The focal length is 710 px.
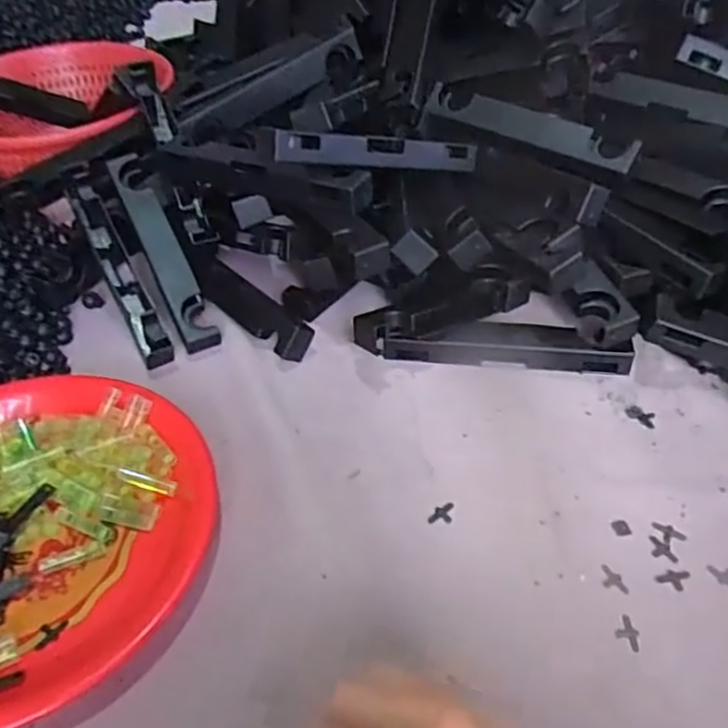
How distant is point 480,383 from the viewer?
565mm

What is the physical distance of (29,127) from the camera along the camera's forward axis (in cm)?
85.5

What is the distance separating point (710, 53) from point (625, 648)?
501 mm

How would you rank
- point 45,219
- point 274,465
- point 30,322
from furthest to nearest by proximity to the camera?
1. point 45,219
2. point 30,322
3. point 274,465

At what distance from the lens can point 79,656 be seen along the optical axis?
402 millimetres

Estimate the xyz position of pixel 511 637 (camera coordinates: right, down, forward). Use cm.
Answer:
(8.6, 16.0, 41.3)

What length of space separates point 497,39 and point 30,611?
622 mm

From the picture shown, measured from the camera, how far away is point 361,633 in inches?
16.15

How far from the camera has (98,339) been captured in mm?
621

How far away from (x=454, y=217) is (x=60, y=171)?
346mm

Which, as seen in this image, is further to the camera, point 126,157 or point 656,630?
point 126,157

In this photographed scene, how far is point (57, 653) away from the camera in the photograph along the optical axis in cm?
40.8

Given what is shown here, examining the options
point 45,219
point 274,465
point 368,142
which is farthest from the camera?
point 45,219

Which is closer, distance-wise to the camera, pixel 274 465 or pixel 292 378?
pixel 274 465

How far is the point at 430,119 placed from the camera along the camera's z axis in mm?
648

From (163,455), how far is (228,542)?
0.09 m

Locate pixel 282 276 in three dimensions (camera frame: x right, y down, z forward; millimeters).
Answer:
(-80, -85, 690)

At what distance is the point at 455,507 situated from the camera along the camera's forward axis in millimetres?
478

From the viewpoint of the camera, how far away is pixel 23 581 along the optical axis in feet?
1.45

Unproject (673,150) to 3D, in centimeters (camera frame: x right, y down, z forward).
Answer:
(26.3, -18.2, 60.0)

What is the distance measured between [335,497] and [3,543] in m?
0.22

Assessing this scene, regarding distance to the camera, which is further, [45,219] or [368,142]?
[45,219]

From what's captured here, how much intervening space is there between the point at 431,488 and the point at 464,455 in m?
0.04
